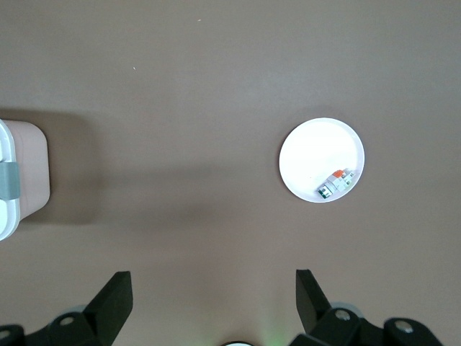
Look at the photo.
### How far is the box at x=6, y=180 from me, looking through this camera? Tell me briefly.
I'd estimate 18 in.

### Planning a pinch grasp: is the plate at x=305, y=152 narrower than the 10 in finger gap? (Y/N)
Y

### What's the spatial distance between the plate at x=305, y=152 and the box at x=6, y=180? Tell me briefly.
roughly 22 in

